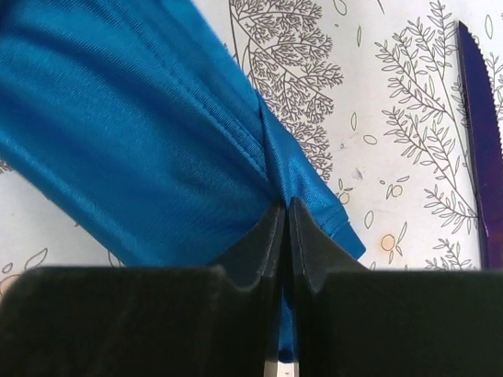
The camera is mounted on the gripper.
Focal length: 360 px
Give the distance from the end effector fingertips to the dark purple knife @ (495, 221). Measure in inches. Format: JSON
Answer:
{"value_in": 4.8}
